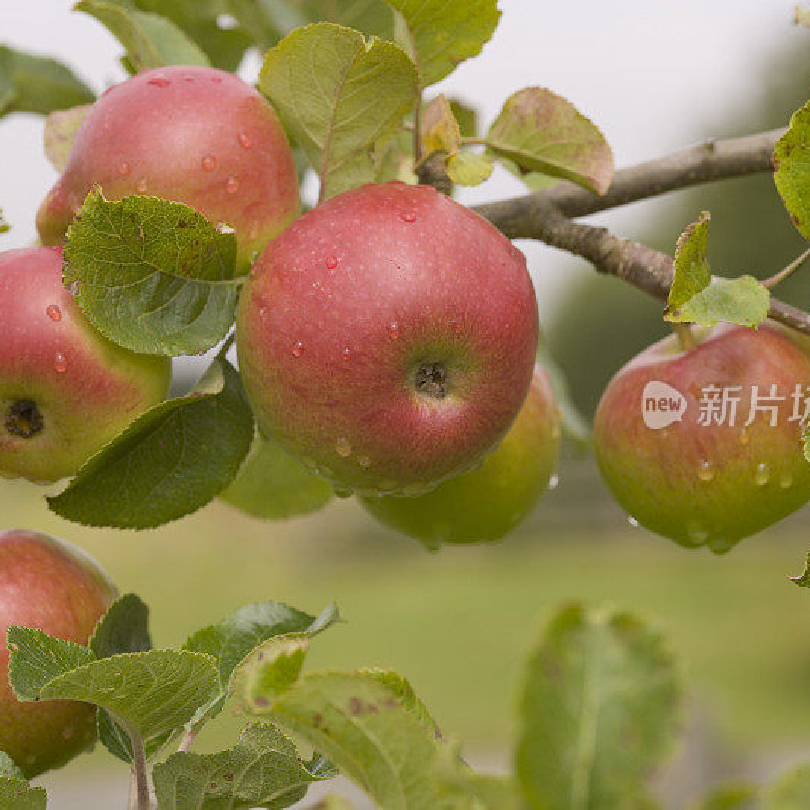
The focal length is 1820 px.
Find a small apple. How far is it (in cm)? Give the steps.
Position in the image: (388, 338)
Edges: (339, 487), (433, 192)
Size in the image = √((433 − 339)² + (487 − 192)²) = 310 px
True size ≈ 6.8 cm
Depth = focal length × true size / size in the image = 1820 × 6.8 / 310 = 39.9 cm
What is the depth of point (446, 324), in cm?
39.6
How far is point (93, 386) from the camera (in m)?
0.412
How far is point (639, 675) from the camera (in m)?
0.266
